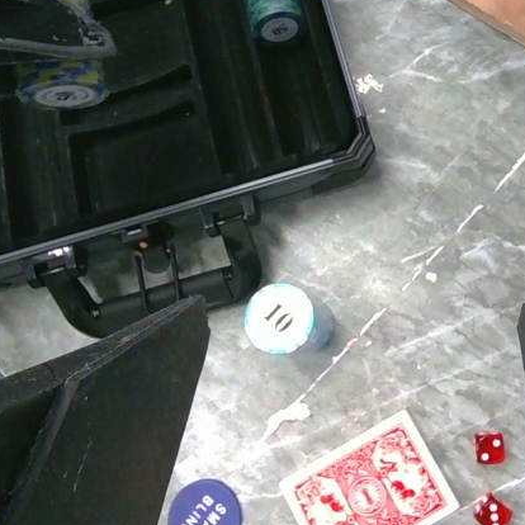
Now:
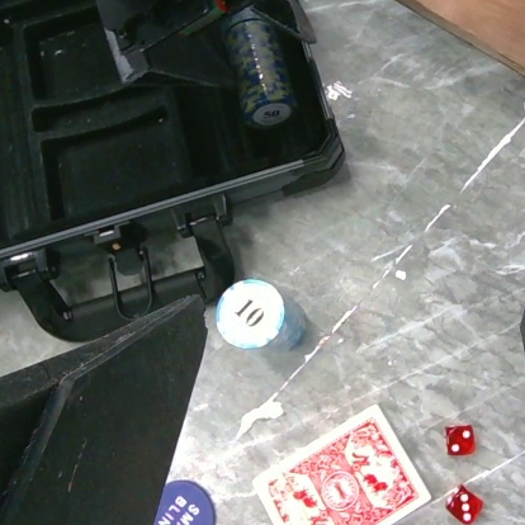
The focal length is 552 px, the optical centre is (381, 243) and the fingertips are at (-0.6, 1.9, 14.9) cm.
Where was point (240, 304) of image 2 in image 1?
[269, 309]
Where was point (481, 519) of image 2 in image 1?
out of view
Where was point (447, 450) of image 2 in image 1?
[476, 458]
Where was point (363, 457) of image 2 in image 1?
[391, 463]
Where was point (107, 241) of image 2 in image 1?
[134, 240]
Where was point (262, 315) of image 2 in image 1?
[291, 320]
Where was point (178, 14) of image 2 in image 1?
[205, 4]
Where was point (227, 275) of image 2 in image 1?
[254, 274]
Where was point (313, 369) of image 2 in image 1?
[341, 371]
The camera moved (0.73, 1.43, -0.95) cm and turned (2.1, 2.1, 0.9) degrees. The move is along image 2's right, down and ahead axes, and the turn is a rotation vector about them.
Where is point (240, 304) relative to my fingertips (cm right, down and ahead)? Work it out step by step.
Same point in image 1: (269, 309)
Lens distortion: small
Without the rotation = (269, 309) rotated by (-2.1, -2.1, -0.9) degrees = (248, 332)
Parallax in y = 332 - 304 = 28 px
Pixels from centre = 332 - 243 = 89 px
Depth = (focal length * move down - pixels from centre * move ahead) / parallax = (552 * 1.43 - 89 * (-0.95)) / 28 = (789.36 - (-84.55)) / 28 = 873.91 / 28 = 31.2 cm
Right of the camera = (x - centre x) * depth / focal length = (240 - 381) * 31.2 / 552 = -8.0 cm
Down from the camera = (y - centre y) * depth / focal length = (304 - 243) * 31.2 / 552 = 3.4 cm
From the fingertips = (right, down, depth) - fingertips = (-8.0, 3.4, 31.2) - (-0.6, 1.9, 14.9) = (-7.4, 1.5, 16.3) cm
Between the fingers? no
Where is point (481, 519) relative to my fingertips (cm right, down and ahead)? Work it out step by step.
Same point in image 1: out of view, so can't triangulate
Estimated depth ≈ 34.4 cm
Right of the camera = (x - centre x) * depth / focal length = (481 - 381) * 34.4 / 552 = 6.2 cm
Down from the camera = (y - centre y) * depth / focal length = (519 - 243) * 34.4 / 552 = 17.2 cm
From the fingertips = (right, down, depth) - fingertips = (6.2, 17.2, 34.4) - (-0.6, 1.9, 14.9) = (6.8, 15.3, 19.5) cm
Between the fingers? no
